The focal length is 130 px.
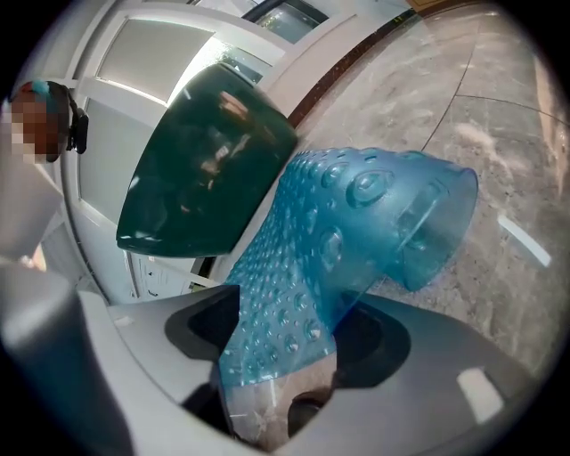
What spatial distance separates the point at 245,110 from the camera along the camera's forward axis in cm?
42.5

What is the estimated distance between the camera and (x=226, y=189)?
0.525 metres

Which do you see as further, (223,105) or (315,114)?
(315,114)

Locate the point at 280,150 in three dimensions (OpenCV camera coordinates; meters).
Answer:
(-0.021, -0.327, 0.552)

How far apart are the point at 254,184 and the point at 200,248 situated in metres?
0.431

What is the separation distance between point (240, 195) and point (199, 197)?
0.169 meters

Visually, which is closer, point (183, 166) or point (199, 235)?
point (183, 166)

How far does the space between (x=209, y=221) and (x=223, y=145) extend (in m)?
0.326

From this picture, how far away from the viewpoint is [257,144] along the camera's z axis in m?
0.502

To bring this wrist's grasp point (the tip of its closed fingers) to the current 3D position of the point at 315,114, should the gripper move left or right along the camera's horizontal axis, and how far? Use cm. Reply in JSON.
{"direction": "right", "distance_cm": 17.4}

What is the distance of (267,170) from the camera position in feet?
1.846

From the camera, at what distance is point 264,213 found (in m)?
0.508

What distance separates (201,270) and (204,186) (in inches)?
57.78

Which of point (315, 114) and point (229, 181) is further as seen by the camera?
point (315, 114)

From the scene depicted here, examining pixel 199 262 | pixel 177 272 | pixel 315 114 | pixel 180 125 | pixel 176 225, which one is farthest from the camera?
pixel 199 262

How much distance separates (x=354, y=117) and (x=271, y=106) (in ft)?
1.288

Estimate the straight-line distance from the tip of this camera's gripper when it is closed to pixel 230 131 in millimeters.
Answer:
564

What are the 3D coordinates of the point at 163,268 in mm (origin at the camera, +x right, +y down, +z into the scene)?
(-1022, 375, 862)

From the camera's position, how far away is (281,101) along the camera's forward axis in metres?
0.770

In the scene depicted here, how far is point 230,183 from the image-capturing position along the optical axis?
0.520m

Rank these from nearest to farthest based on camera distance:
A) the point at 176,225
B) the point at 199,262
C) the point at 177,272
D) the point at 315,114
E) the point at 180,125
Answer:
the point at 180,125 → the point at 176,225 → the point at 315,114 → the point at 177,272 → the point at 199,262

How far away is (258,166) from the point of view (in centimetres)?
53.9

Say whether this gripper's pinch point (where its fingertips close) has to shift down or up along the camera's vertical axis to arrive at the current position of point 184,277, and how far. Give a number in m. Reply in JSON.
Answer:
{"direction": "down", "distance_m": 0.409}

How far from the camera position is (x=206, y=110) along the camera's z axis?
0.363m

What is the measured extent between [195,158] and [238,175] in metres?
0.180

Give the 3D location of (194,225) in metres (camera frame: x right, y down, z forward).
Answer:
(-0.411, 0.009, 0.539)

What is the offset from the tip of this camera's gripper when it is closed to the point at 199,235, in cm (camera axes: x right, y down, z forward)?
(-40.0, 0.3, 46.7)
